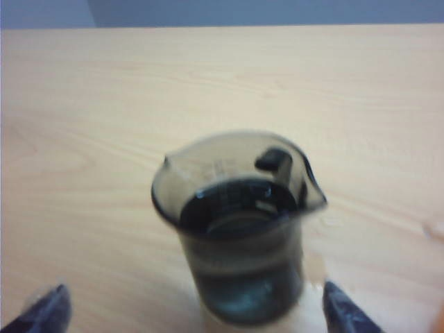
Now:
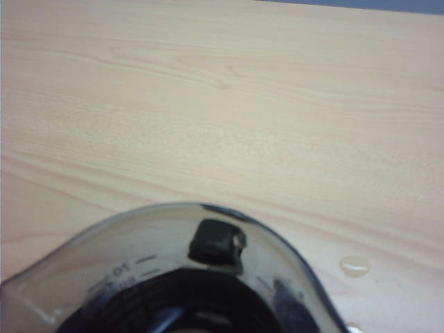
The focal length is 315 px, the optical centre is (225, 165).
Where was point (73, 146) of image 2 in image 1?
[151, 138]
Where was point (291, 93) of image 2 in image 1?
[323, 98]
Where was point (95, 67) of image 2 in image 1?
[175, 86]
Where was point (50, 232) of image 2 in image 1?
[130, 186]
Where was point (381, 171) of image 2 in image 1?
[383, 156]
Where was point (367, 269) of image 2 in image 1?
[341, 222]
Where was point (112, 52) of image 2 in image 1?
[189, 75]
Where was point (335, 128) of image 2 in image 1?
[353, 125]
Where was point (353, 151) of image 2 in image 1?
[362, 142]
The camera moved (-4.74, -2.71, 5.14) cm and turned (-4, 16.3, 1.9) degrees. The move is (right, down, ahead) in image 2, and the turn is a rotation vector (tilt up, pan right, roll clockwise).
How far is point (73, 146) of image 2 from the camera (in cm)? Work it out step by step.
Same point in image 1: (151, 138)
Lens distortion: small
Without the rotation = (151, 138) rotated by (4, -16.3, -1.9) degrees = (44, 115)
Disparity in y = 115 - 146 = -31 px
Pixels from centre = 115 - 165 = -50 px
Depth = (focal length · move down - pixels from centre · move ahead) / disparity = (315 · (-2.71) - (-50) · 5.14) / (-31) = (-853.65 - (-257)) / (-31) = -596.65 / (-31) = 19.2 cm
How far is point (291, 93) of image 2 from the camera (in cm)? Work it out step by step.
Same point in image 1: (323, 98)
Lens distortion: small
Without the rotation = (323, 98) rotated by (4, -16.3, -1.9) degrees = (229, 76)
Disparity in x = 229 - 291 = -62 px
Pixels from centre = 229 - 225 = 4 px
Depth = (focal length · move right - pixels from centre · move ahead) / disparity = (315 · (-4.74) - 4 · 5.14) / (-62) = (-1493.1 - 20.56) / (-62) = -1513.66 / (-62) = 24.4 cm
